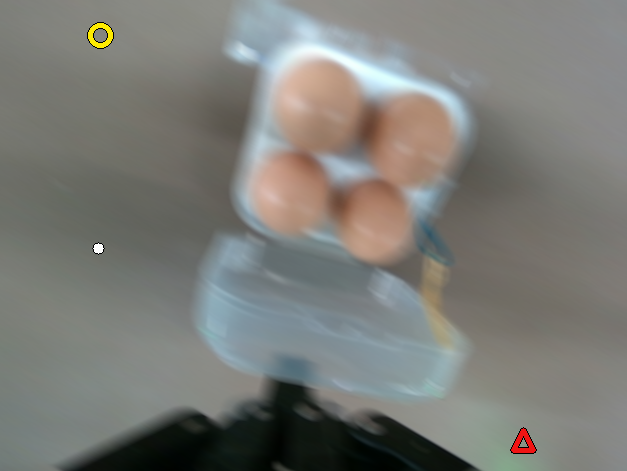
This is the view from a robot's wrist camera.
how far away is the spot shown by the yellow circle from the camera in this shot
7.2 inches
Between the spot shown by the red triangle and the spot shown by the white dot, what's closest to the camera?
The spot shown by the white dot
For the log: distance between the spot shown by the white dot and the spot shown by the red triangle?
17.5 inches
